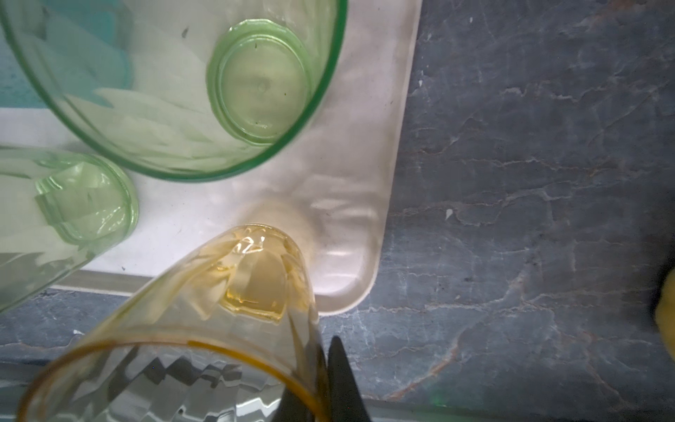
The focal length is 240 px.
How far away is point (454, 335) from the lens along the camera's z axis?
185 mm

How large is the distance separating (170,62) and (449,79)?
170 millimetres

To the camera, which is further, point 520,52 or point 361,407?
point 520,52

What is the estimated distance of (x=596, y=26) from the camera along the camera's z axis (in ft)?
0.458

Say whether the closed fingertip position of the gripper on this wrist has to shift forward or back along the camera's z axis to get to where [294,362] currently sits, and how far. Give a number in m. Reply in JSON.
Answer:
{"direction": "back", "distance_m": 0.021}

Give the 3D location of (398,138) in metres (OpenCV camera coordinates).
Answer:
(0.044, -0.041, 0.142)

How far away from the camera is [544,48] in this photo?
14.2 cm

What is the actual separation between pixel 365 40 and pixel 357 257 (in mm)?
127

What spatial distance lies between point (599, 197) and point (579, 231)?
2.4 centimetres

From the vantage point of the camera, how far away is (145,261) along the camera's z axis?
6.67 inches

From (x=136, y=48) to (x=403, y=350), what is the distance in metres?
0.264

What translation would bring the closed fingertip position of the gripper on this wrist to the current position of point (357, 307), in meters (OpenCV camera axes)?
(0.023, 0.017, 0.085)

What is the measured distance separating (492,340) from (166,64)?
291 millimetres

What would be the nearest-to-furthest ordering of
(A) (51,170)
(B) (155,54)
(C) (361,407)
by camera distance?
(C) (361,407) → (A) (51,170) → (B) (155,54)

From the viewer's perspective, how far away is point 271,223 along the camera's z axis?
163 mm

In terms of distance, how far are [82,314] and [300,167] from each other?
0.657 feet

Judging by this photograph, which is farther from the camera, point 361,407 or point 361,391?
point 361,391

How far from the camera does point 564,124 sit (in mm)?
151

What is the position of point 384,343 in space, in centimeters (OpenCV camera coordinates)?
(4.7, 9.7, 18.7)

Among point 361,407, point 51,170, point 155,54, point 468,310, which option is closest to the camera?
point 361,407

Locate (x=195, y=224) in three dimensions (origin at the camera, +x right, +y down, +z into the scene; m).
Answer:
(-0.090, 0.008, 0.163)

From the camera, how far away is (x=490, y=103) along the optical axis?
149mm

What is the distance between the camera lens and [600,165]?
157 millimetres

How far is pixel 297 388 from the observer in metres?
0.066

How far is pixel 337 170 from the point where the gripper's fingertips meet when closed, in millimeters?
96

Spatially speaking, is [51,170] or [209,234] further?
[209,234]

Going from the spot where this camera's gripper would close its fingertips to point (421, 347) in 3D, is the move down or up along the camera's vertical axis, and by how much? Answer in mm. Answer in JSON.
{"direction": "down", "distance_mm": 50}
